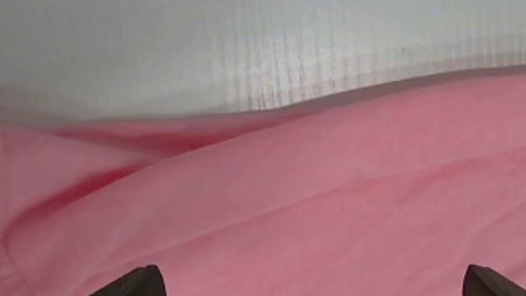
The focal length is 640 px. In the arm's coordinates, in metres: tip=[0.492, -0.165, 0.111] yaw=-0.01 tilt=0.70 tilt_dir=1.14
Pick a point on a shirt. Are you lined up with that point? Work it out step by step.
Shirt: at (314, 279)
Where the gripper would land if lowered straight down: (231, 190)
Error right in the picture ~ 0.033 m
Error up in the picture ~ -0.041 m
Picture right, in the arm's axes = (cos(yaw), sin(yaw)) = (cos(-0.01), sin(-0.01)) = (1.000, -0.010)
Picture up, in the arm's axes = (-sin(yaw), cos(yaw)) = (0.010, 1.000)
Move = error right * picture right + error up * picture up = 0.033 * (1.000, -0.010) + (-0.041) * (0.010, 1.000) = (0.033, -0.041) m
Goal = tip + move = (0.492, -0.165) + (0.033, -0.041) = (0.525, -0.206) m
Length of the move = sqrt(0.033**2 + (-0.041)**2) = 0.053 m
Lined up (within 0.02 m)? 0.053 >= 0.02, so no
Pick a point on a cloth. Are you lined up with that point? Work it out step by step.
Cloth: at (363, 212)
Where the gripper would land if lowered straight down: (231, 190)
Error right in the picture ~ 0.054 m
Error up in the picture ~ -0.013 m
Picture right, in the arm's axes = (cos(yaw), sin(yaw)) = (cos(-0.01), sin(-0.01)) = (1.000, -0.010)
Picture up, in the arm's axes = (-sin(yaw), cos(yaw)) = (0.010, 1.000)
Move = error right * picture right + error up * picture up = 0.054 * (1.000, -0.010) + (-0.013) * (0.010, 1.000) = (0.054, -0.014) m
Goal = tip + move = (0.492, -0.165) + (0.054, -0.014) = (0.546, -0.179) m
Length of the move = sqrt(0.054**2 + (-0.014)**2) = 0.056 m
Lined up (within 0.02 m)? 0.056 >= 0.02, so no
